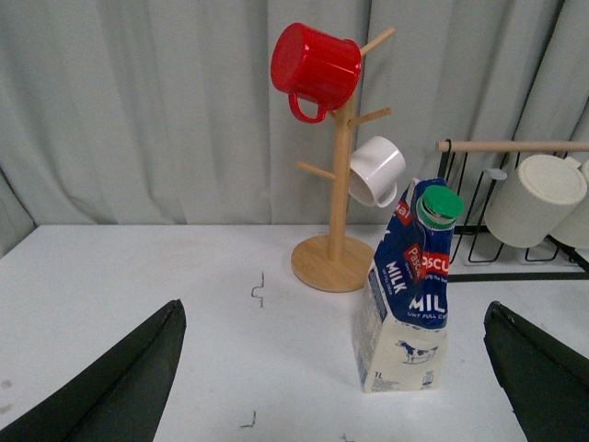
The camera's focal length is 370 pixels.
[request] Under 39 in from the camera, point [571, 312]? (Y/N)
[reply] Y.
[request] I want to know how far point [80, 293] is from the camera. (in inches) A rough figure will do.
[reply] Roughly 19 in.
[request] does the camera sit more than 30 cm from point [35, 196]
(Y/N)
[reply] Y.
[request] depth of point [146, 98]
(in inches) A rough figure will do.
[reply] Roughly 20 in.
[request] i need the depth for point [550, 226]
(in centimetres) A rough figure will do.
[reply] Roughly 44 cm.
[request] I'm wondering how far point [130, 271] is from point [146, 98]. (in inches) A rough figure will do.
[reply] Roughly 10 in.
